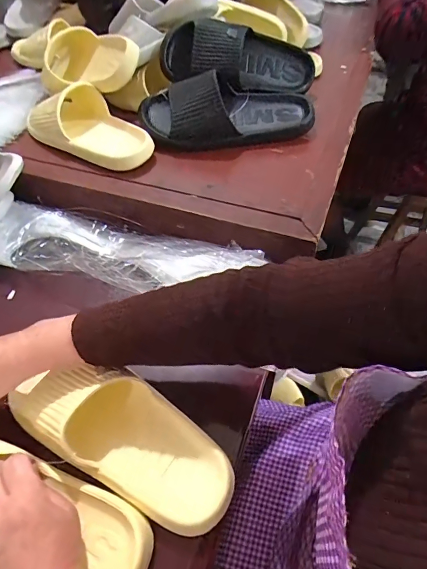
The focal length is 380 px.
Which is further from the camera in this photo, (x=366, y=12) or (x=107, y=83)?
(x=366, y=12)

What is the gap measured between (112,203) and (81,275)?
0.120 metres

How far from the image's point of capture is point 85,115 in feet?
2.076

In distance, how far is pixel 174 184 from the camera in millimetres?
540

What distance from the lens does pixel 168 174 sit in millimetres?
556

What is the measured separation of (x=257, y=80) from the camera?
2.173 feet

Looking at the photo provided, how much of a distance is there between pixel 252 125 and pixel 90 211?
28.6cm

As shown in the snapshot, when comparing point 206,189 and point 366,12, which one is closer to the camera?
point 206,189

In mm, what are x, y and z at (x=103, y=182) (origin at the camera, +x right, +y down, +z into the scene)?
(-158, -147, 540)

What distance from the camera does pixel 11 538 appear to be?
0.268 meters

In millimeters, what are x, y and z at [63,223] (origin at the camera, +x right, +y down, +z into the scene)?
(-224, -92, 562)

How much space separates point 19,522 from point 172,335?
180mm

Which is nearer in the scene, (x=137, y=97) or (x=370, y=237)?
(x=137, y=97)

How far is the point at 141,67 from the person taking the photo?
640 millimetres

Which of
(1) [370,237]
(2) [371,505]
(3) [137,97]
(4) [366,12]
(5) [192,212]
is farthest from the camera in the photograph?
(1) [370,237]

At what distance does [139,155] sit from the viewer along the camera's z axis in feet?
1.842

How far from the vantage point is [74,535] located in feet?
0.960

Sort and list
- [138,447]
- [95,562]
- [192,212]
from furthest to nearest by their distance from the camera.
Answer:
[192,212] > [138,447] > [95,562]

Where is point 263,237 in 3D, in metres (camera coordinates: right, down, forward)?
(0.064, -0.061, 0.489)

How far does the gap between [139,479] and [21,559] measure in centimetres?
10.6

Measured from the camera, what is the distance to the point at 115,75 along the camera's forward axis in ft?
1.871

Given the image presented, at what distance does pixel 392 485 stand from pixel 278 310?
0.144m

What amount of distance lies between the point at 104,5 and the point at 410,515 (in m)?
1.284
